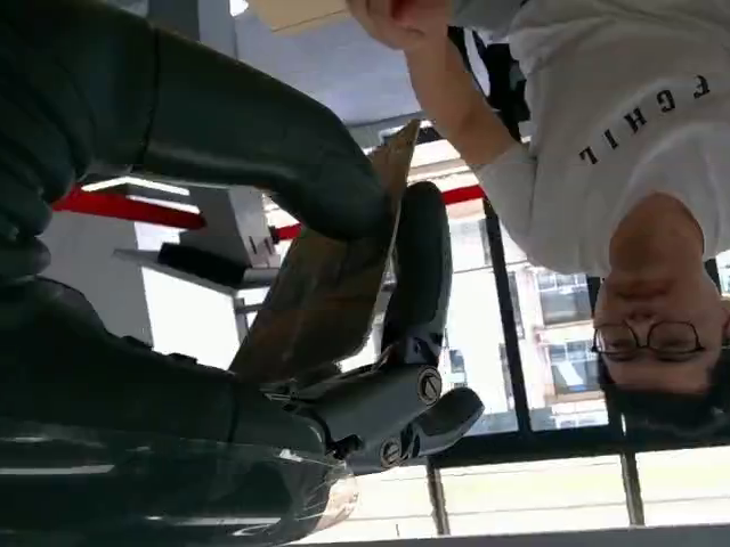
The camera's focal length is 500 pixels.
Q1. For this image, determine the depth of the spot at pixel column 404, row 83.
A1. 2.647 m

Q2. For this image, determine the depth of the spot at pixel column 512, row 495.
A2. 3.601 m

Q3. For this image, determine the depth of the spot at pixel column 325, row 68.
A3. 2.369 m

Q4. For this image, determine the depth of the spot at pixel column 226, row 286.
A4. 1.097 m

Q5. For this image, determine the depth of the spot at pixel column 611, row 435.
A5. 3.315 m

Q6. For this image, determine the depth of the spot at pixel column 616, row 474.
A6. 3.356 m

